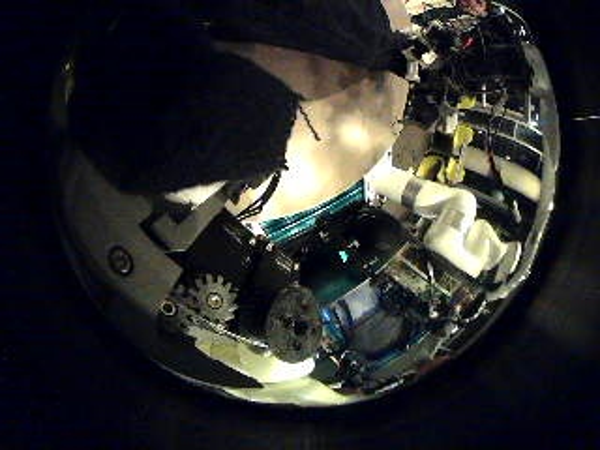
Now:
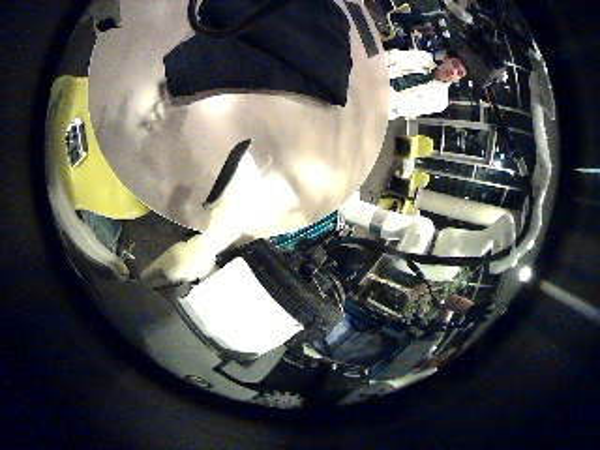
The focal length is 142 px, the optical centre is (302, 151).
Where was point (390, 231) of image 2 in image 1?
[425, 206]
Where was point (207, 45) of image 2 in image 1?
moved
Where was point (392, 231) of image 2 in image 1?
[427, 206]
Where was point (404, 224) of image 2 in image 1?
[442, 196]
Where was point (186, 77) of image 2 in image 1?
moved
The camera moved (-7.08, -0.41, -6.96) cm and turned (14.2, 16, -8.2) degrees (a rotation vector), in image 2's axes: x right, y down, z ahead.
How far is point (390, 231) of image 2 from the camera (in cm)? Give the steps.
In image 1: (425, 206)
Lens distortion: too large to triangulate
Depth by eye ≈ 35.3 cm
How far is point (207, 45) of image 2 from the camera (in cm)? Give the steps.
In image 1: it moved, so can't triangulate
Depth by eye ≈ 11.1 cm
